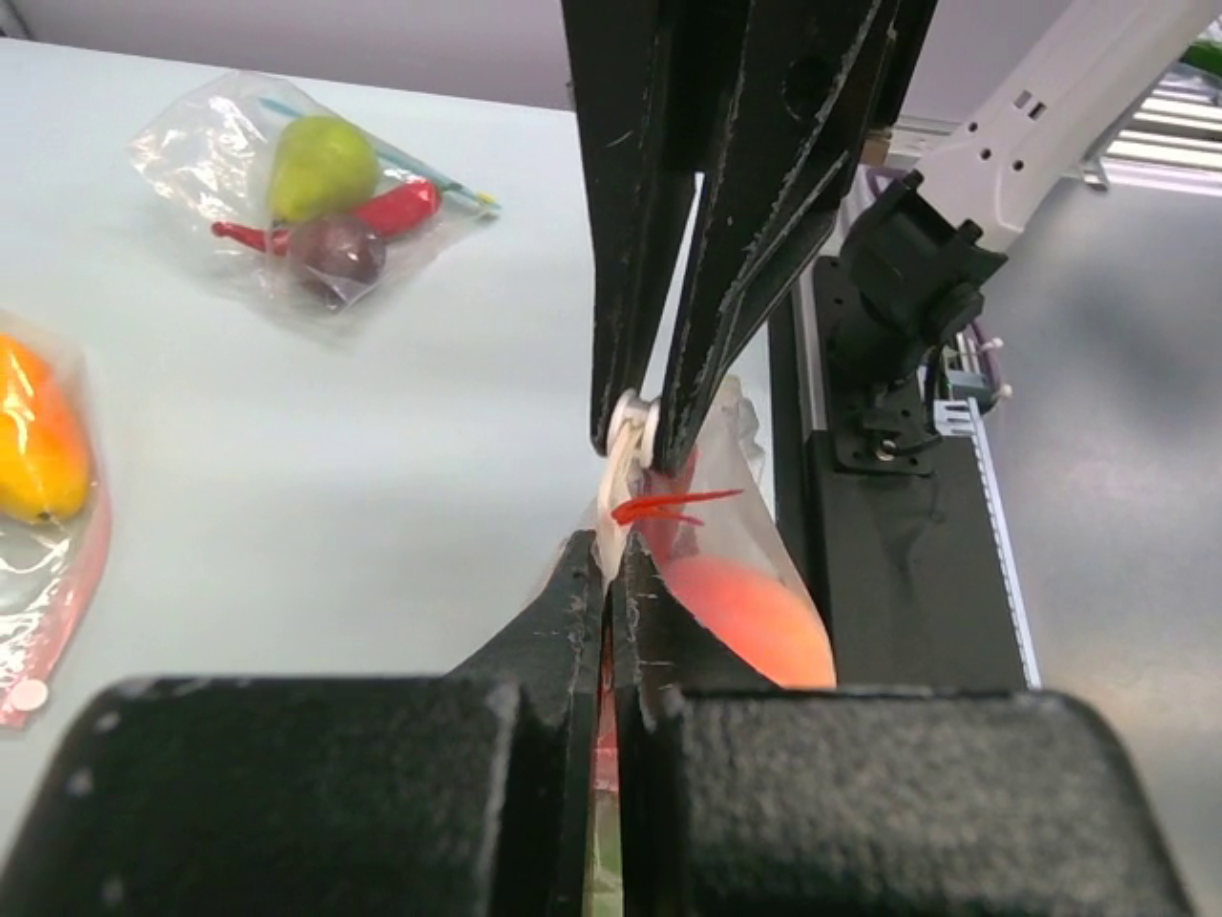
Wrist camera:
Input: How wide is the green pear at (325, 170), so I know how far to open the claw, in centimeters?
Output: Probably around 7.4 cm.
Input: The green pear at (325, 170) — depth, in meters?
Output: Somewhere near 0.536 m.
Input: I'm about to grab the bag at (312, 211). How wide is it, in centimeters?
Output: 14.3 cm
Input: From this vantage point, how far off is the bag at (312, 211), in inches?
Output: 21.0 in.
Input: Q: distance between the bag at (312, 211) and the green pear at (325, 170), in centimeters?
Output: Close to 3.2 cm.
